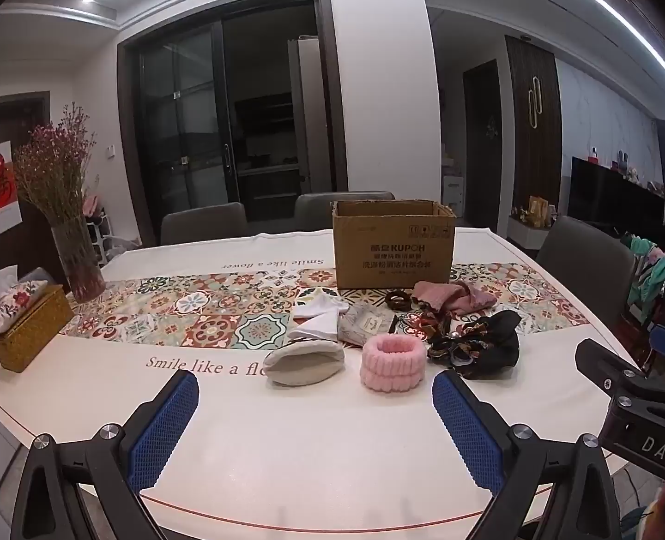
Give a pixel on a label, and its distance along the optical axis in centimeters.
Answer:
(365, 325), 43.6 centimeters

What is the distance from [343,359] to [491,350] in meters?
0.210

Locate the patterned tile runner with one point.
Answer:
[208,332]

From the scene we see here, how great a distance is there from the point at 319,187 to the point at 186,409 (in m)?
1.900

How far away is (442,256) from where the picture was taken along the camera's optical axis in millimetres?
527

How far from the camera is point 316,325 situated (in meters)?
0.437

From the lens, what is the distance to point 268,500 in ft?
0.665

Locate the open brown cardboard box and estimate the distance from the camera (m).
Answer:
[392,250], 0.529 m

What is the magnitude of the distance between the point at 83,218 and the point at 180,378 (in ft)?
2.731

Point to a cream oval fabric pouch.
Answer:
(302, 368)

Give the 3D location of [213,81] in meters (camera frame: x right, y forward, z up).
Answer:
(-0.767, 1.476, 1.288)

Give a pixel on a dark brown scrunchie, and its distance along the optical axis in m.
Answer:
(398, 299), 0.528 m

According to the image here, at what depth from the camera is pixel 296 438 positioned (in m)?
0.274

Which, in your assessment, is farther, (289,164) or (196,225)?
(289,164)

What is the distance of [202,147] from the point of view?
1.685 m

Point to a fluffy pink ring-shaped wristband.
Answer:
(392,363)

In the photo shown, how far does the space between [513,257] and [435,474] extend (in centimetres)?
67.2

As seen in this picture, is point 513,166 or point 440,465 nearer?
point 440,465

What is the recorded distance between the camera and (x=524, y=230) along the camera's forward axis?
2.195 meters

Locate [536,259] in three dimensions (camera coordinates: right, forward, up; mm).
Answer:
(690, 778, 49)

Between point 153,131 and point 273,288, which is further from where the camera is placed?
point 153,131

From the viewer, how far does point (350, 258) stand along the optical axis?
54.2cm

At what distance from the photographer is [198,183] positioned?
5.894 feet
